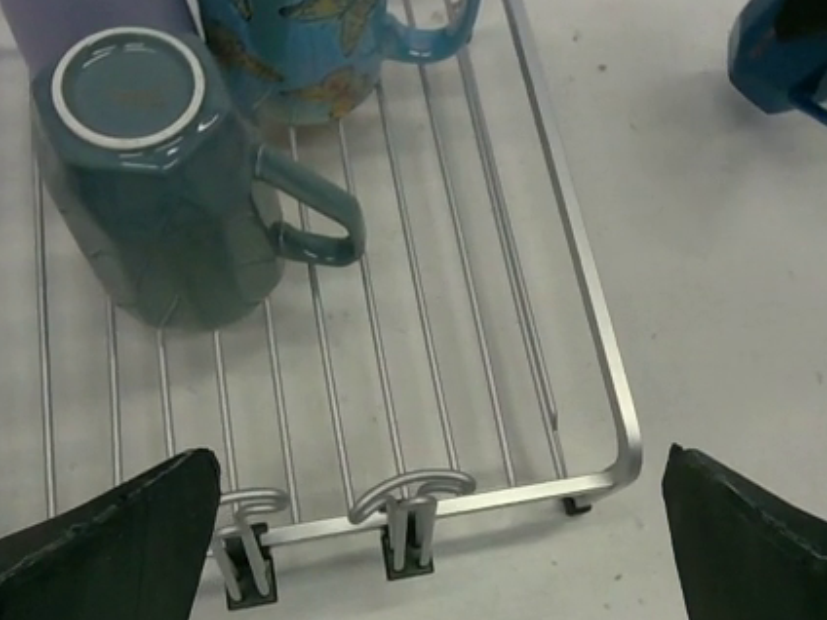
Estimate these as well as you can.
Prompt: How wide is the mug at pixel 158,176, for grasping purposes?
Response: 11.9 centimeters

